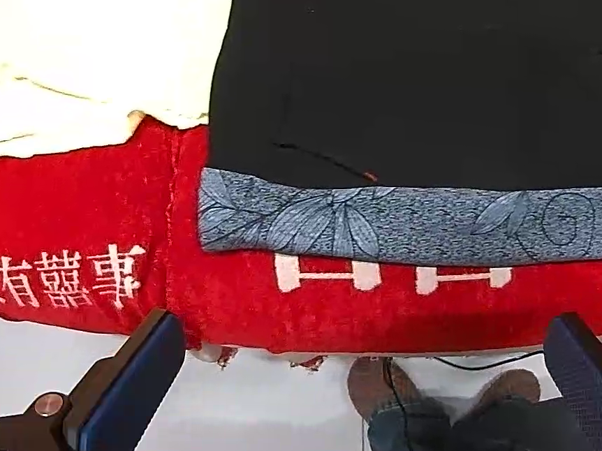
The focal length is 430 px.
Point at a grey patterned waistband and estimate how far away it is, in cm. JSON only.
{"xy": [426, 227], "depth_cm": 32.0}
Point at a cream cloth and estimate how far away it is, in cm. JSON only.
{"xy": [77, 28], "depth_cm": 36.8}
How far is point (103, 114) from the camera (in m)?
0.346
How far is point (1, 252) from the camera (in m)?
0.330
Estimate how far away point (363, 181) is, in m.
0.324
